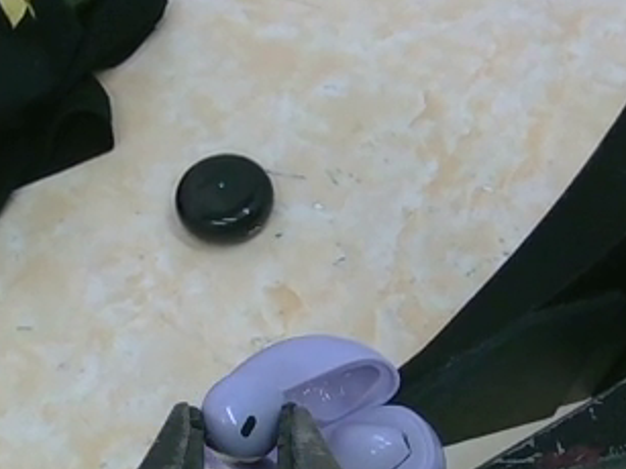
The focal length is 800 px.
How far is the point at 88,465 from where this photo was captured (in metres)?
0.33

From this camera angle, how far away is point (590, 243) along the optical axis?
16.0 centimetres

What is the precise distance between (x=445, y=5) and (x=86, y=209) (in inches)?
9.47

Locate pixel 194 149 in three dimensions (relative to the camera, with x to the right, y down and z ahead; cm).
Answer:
(-6.4, -4.5, 43.4)

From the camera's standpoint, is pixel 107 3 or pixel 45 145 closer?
pixel 45 145

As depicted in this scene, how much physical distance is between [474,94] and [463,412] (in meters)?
0.29

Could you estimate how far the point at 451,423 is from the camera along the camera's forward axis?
0.19 m

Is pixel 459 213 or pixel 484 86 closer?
pixel 459 213

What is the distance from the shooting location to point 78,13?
43.1 centimetres

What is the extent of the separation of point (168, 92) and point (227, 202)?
0.11 metres

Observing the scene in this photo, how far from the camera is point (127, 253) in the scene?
15.55 inches

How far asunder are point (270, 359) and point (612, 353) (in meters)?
0.08

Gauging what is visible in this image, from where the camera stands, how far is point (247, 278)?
0.38 m

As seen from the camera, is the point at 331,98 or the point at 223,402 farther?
the point at 331,98

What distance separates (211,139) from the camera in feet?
1.44

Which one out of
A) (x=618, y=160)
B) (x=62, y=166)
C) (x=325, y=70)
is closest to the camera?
(x=618, y=160)

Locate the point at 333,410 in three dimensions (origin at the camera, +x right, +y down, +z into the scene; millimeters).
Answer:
(4, 38, 167)

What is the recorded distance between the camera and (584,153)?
41.8 centimetres

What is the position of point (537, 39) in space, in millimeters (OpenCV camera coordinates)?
(123, -106, 468)

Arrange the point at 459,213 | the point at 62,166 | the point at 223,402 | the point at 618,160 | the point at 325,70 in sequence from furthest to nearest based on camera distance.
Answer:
the point at 325,70, the point at 62,166, the point at 459,213, the point at 618,160, the point at 223,402

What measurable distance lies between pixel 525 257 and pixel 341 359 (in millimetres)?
44

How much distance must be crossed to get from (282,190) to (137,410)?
137 mm

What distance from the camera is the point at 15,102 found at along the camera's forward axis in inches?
15.20
